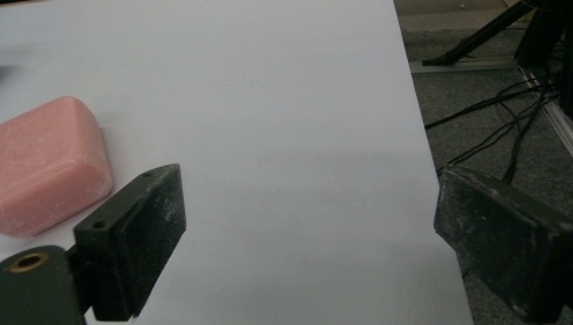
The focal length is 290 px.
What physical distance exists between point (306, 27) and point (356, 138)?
0.423 ft

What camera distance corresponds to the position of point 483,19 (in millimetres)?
1197

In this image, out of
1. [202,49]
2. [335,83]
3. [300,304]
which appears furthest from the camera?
[202,49]

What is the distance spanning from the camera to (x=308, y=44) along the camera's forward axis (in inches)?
8.55

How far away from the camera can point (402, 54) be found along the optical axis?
0.189 metres

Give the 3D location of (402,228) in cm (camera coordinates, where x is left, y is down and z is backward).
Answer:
(-4.6, 2.6, -11.7)

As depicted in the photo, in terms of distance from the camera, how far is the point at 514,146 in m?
0.864

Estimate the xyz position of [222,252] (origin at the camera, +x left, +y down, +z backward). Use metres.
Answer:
(0.027, 0.038, -0.124)

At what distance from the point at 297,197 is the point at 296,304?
4.6cm

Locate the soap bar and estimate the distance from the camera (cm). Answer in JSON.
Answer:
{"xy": [49, 163], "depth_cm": 14.0}

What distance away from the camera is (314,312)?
104 mm

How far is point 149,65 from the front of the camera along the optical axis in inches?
9.68

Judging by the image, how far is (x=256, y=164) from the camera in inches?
5.98

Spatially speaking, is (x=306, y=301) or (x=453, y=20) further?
(x=453, y=20)

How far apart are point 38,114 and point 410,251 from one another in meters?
0.209

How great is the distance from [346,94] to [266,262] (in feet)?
0.351

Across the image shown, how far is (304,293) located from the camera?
4.27 inches

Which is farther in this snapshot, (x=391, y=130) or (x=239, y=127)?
(x=239, y=127)
